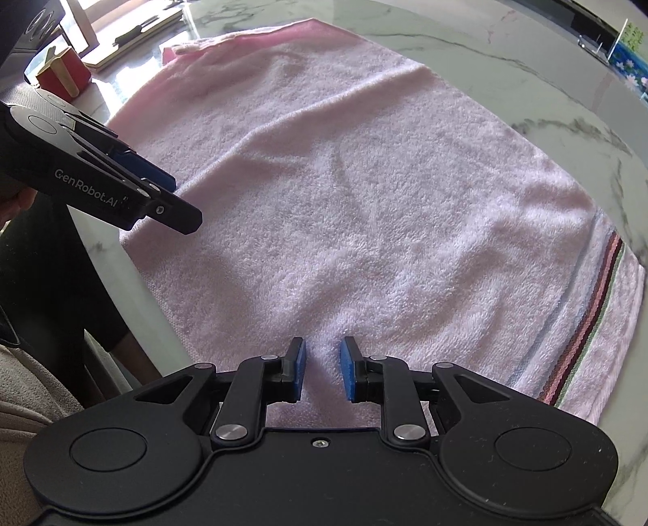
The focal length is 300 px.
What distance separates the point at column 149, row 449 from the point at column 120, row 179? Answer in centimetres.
approx 13.4 cm
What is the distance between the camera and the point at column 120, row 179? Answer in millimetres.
Maybe 127 mm.
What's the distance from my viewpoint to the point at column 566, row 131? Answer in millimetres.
Looks like 241 mm.
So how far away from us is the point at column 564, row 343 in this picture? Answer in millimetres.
It's 154 mm away.
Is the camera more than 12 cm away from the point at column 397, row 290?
yes
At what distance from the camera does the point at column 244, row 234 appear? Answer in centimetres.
19.1 cm, roughly.
